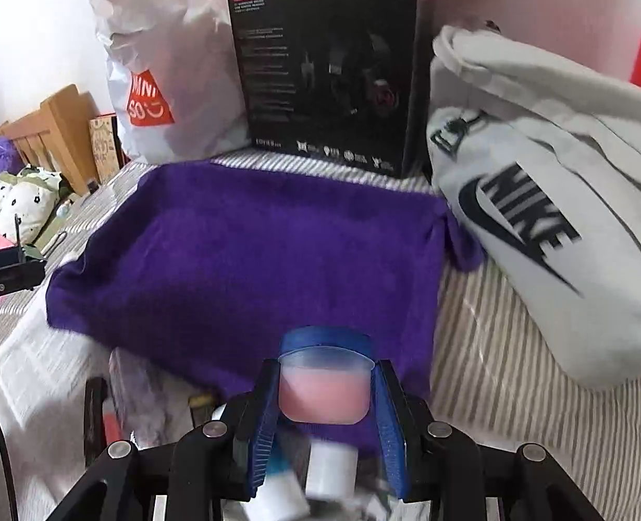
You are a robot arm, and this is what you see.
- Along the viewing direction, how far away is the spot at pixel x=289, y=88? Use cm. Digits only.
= 33.2
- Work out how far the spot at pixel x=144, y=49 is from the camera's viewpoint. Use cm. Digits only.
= 25.4
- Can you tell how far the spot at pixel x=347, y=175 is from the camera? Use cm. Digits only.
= 37.0
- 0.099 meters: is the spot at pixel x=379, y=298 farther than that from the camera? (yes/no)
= yes
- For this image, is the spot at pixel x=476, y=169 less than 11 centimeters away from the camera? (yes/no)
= no
